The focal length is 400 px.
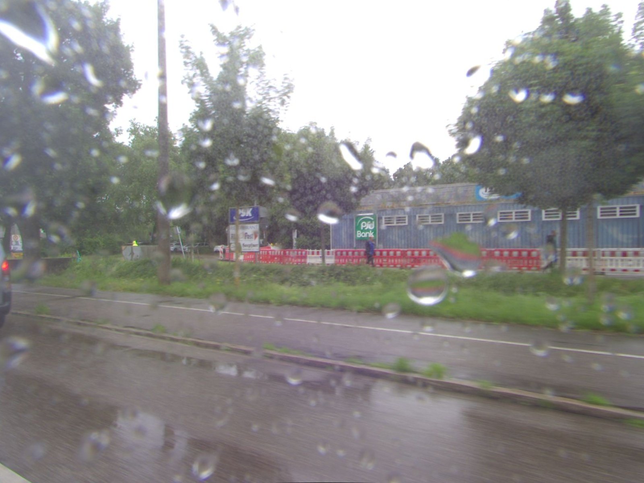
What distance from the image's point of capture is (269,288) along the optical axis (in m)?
11.8

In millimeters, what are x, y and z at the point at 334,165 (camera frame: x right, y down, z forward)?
(598, -3385, 18338)

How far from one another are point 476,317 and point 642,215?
81.0ft

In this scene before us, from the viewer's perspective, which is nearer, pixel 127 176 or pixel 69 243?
pixel 69 243

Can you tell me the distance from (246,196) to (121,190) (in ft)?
198

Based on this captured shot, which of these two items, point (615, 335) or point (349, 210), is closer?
point (615, 335)

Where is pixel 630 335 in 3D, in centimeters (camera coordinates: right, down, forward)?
(486, 142, 618)

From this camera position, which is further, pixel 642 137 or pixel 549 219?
pixel 549 219

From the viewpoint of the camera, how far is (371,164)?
62.7ft

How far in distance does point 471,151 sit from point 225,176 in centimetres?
610

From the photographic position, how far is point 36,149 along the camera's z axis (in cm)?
1542

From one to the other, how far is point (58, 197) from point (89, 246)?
37.3 m

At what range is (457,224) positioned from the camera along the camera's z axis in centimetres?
3049

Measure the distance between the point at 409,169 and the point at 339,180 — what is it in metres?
64.2

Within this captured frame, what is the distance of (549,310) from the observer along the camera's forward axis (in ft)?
25.0

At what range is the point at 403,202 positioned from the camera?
34906 millimetres

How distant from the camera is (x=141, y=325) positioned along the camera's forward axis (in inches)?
295

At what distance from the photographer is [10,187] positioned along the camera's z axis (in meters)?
15.7

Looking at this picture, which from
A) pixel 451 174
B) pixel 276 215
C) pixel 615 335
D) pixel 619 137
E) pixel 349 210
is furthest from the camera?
pixel 451 174

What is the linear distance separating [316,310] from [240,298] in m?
2.58

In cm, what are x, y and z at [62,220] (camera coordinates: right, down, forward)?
(-1151, -90, 1759)

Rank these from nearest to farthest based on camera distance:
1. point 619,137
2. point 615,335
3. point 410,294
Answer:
point 615,335, point 619,137, point 410,294

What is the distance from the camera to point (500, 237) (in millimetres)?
28993
